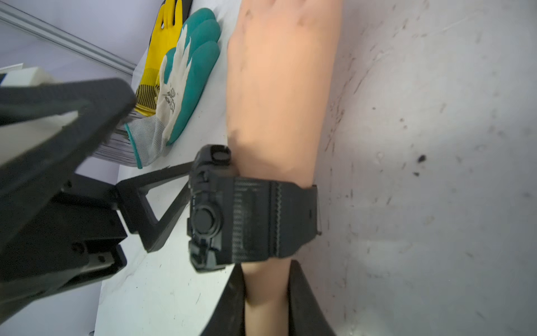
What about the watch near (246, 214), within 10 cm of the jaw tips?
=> Yes.
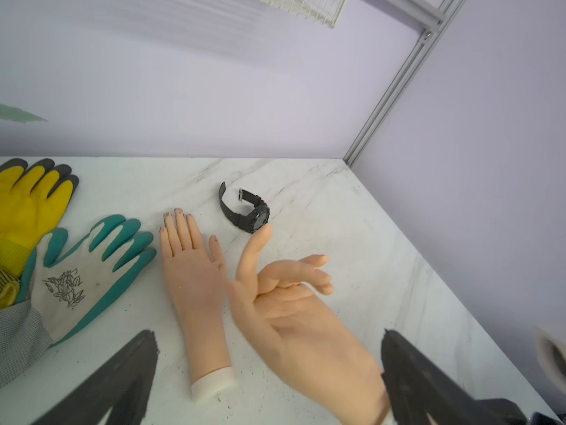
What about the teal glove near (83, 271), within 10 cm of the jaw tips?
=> No.
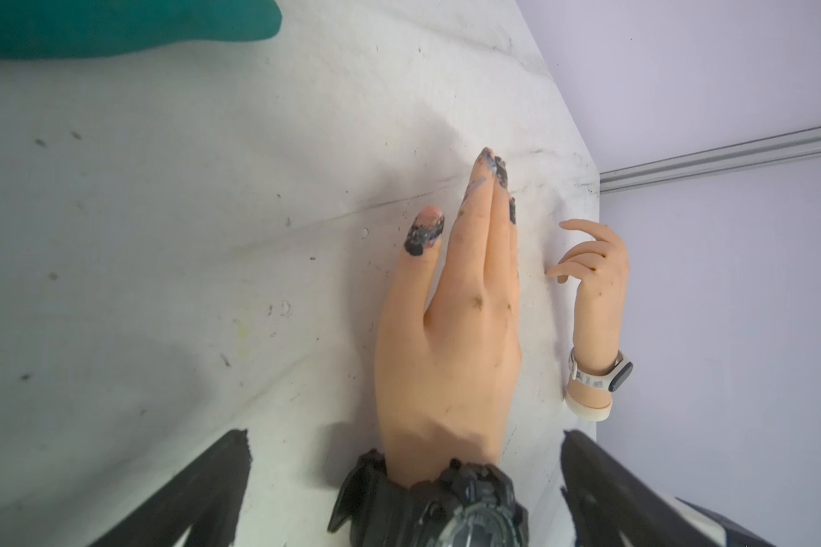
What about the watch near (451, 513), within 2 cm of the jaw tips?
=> No.
